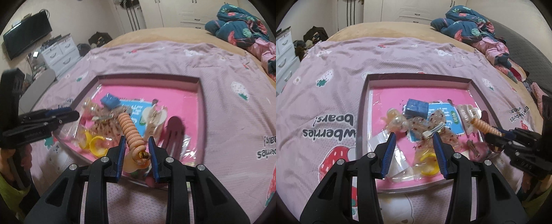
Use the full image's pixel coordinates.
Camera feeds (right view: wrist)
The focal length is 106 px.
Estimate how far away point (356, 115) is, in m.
0.183
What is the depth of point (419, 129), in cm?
17.1
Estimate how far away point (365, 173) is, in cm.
5.3
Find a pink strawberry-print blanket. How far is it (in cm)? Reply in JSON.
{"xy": [328, 96], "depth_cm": 18.9}
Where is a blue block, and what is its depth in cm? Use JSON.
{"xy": [417, 108], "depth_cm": 19.6}
